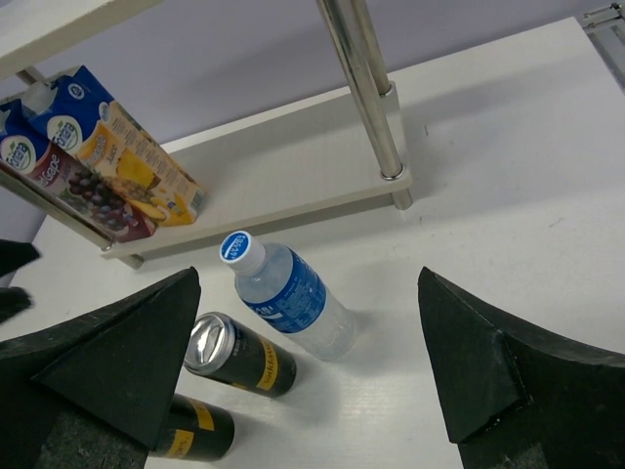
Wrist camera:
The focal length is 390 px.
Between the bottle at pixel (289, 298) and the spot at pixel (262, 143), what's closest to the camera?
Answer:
bottle at pixel (289, 298)
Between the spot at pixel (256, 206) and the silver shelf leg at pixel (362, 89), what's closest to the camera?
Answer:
silver shelf leg at pixel (362, 89)
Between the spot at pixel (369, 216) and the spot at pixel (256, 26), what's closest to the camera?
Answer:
spot at pixel (369, 216)
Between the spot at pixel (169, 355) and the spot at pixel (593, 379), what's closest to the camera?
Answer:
spot at pixel (593, 379)
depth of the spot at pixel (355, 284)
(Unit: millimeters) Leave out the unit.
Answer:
476
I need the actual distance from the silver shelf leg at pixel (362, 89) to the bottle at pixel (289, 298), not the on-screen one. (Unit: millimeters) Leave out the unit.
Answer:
206
